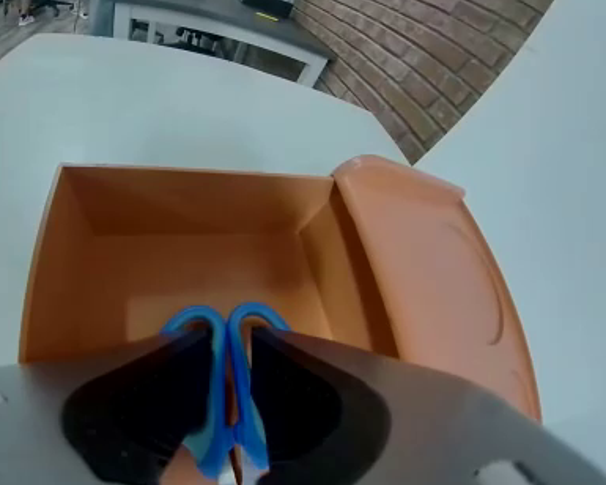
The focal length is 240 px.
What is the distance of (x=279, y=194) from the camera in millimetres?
125

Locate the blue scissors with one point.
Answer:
[222, 389]

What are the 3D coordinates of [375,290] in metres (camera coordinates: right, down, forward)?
(0.035, 0.023, 0.117)

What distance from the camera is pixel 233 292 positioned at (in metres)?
0.131

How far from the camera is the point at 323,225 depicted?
0.150m

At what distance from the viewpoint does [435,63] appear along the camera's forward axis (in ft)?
1.676

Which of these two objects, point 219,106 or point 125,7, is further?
point 125,7

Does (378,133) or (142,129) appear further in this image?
(378,133)

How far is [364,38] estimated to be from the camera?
26.27 inches

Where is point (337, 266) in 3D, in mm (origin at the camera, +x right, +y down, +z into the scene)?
(20, 14, 141)

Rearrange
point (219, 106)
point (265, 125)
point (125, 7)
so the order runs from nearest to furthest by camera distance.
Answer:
point (219, 106)
point (265, 125)
point (125, 7)

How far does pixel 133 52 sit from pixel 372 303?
1.190ft

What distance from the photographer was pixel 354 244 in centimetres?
12.7

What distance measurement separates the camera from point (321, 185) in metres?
0.131

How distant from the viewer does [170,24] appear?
454mm

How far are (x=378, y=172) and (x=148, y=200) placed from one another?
0.401 ft

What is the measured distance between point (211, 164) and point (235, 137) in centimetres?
5.0

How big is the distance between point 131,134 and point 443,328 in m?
0.242
